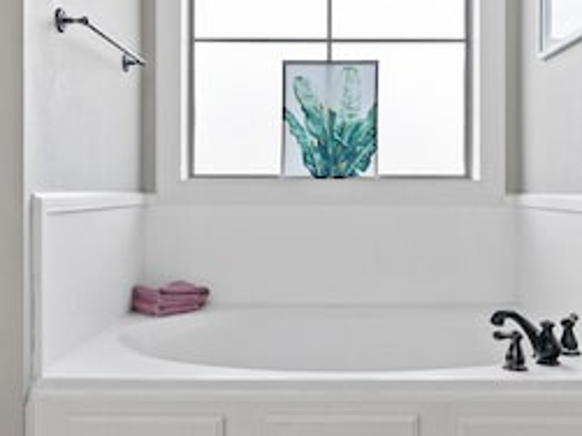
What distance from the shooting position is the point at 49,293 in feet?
6.96

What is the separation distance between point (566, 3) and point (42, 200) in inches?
63.2

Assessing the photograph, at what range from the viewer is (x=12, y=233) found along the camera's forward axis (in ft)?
6.46

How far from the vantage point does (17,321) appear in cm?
197

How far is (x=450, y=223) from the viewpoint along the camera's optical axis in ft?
10.3

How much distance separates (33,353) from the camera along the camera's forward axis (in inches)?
80.4

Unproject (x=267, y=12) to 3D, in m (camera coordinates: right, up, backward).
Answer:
(-0.09, 0.79, -3.34)

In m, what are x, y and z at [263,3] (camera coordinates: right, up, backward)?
(-0.11, 0.83, -3.34)

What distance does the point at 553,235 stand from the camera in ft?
8.86

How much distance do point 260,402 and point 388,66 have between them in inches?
67.4

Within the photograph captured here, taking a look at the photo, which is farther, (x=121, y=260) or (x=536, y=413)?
(x=121, y=260)

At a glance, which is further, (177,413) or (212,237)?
(212,237)

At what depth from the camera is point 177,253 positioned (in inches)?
124

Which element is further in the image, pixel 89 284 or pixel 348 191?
pixel 348 191

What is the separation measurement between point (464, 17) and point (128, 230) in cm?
149

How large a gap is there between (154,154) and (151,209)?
204mm

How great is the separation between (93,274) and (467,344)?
1203 millimetres

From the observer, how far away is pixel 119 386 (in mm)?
2011

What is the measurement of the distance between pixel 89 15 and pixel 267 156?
1.03m

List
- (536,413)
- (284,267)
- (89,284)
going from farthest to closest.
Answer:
(284,267), (89,284), (536,413)

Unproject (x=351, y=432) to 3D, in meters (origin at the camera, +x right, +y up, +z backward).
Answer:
(0.14, -0.49, -2.00)

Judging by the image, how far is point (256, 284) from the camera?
3140mm

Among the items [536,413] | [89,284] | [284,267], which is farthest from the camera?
[284,267]
